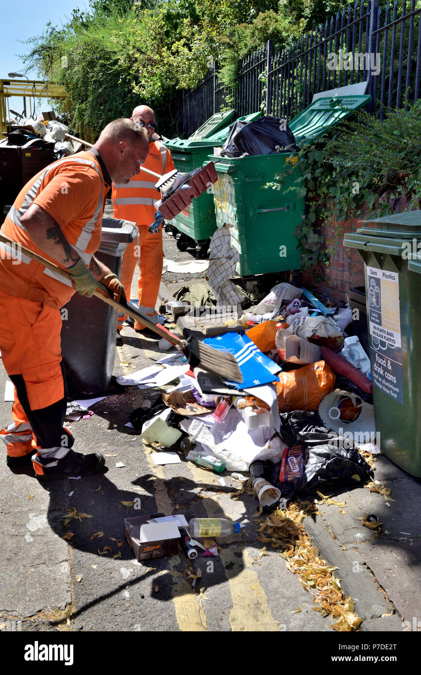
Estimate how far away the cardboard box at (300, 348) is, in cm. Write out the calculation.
Opposite edges: (284, 350), (320, 350)
Real span ≈ 26.5 cm
Span in the image = 320 - 284 = 36 px
Focal length ≈ 520 px
Distance from the camera = focal length × real span / span in the image = 520 × 26.5 / 36 = 382.8 cm
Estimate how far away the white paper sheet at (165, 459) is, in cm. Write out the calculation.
Opposite edges: (152, 459), (179, 457)
Real span ≈ 17.0 cm
Span in the image = √((179 - 152)² + (459 - 457)²) = 27 px
Distance from the camera = focal length × real span / span in the image = 520 × 17.0 / 27 = 327.4 cm
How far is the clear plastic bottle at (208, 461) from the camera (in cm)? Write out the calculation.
Opposite edges: (188, 452), (224, 469)
Real span ≈ 24.1 cm
Span in the image = √((224 - 188)² + (469 - 452)²) = 40 px
Distance from the camera = focal length × real span / span in the image = 520 × 24.1 / 40 = 313.3 cm
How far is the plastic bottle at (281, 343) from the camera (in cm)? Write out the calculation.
Opposite edges: (285, 322), (280, 358)
Real span ≈ 27.8 cm
Span in the image = √((285 - 280)² + (358 - 322)²) = 36 px
Distance from the camera = focal length × real span / span in the image = 520 × 27.8 / 36 = 401.6 cm
